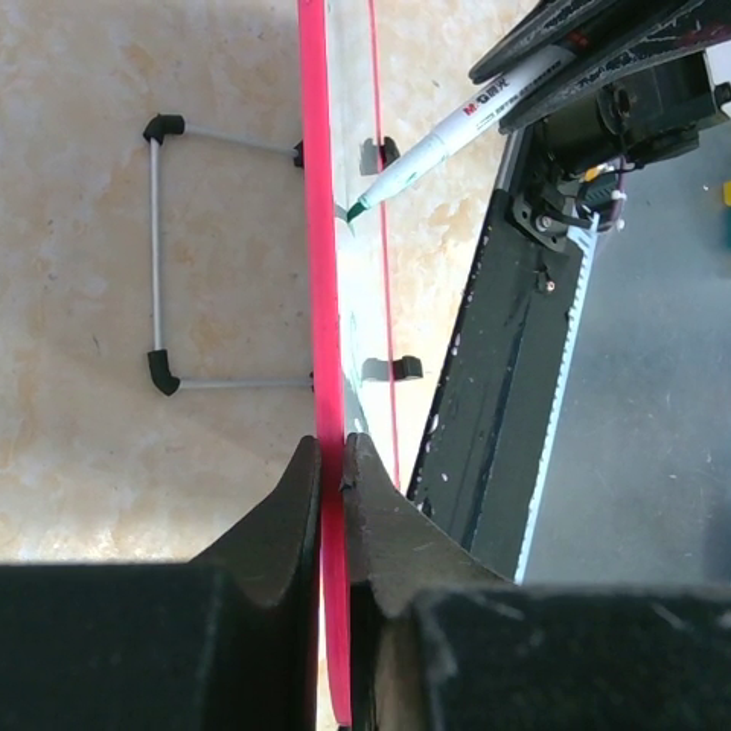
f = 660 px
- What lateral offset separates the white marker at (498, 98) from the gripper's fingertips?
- 4.6 cm right
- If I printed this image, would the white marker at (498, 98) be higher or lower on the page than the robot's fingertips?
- higher
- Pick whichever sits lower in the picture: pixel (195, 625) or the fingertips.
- pixel (195, 625)
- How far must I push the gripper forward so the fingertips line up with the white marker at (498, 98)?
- 9.8 cm
